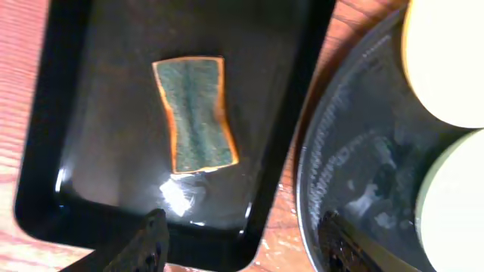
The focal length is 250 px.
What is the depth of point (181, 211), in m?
0.228
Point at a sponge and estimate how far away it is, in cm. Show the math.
Location: (195, 113)
Opposite edges: (187, 57), (203, 171)
Size in pixels = sqrt((203 - 187)^2 + (171 - 57)^2) = 115 px
True size ≈ 8.9 cm
Depth = focal length * true size / size in pixels = 250 * 8.9 / 115 = 19.3 cm
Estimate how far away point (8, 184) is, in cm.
20.8
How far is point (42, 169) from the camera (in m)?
0.191
